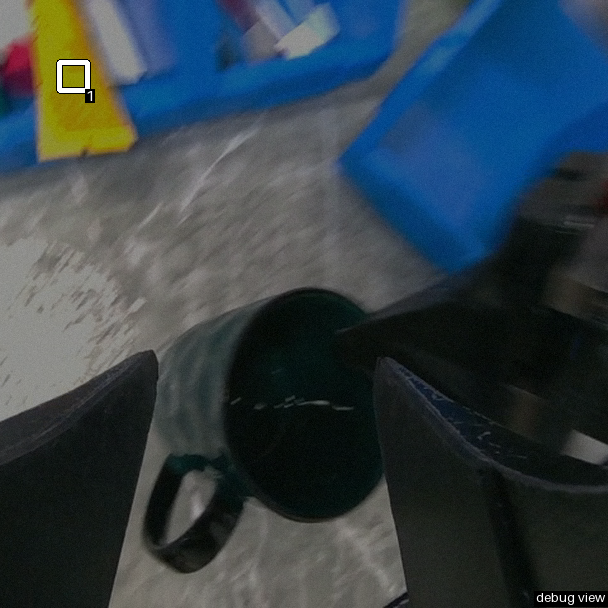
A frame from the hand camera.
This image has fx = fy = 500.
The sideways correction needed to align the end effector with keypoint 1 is 4.4 inches to the left.
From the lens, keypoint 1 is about 10.6 inches away.
